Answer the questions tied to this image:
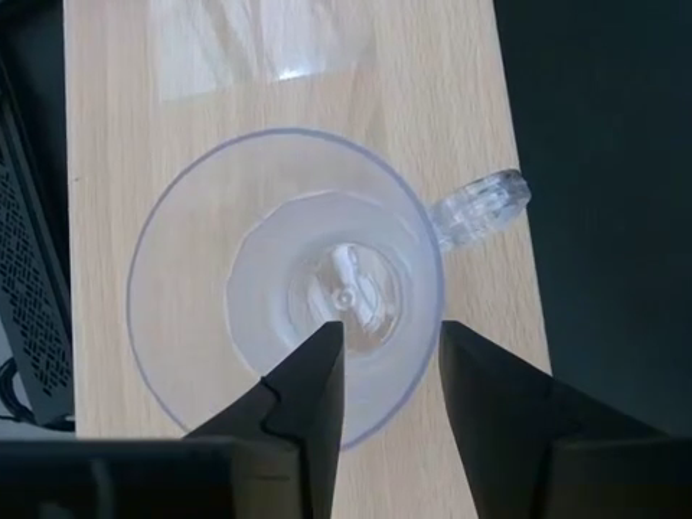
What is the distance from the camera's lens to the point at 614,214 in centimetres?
29.4

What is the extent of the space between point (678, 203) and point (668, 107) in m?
0.063

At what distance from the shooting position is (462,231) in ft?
0.540

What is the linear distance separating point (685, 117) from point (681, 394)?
17.2 centimetres

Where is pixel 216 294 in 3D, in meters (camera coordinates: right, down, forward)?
(-0.053, 0.015, 0.192)

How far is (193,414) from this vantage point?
18.8 centimetres

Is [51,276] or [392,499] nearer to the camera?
[392,499]

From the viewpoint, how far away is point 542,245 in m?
0.302

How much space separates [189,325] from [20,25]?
0.391 metres

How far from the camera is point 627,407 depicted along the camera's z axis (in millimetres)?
278

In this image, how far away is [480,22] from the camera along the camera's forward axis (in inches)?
7.09

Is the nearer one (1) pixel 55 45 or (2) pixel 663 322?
(2) pixel 663 322

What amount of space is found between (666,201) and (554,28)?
0.137m

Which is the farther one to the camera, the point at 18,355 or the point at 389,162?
the point at 18,355

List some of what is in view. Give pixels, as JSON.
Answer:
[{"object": "handle", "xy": [477, 209]}]

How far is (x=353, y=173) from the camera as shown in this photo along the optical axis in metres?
0.183

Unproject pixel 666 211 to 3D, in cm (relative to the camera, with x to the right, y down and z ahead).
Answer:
(20.0, -3.0, 28.7)

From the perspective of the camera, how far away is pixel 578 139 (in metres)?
0.304
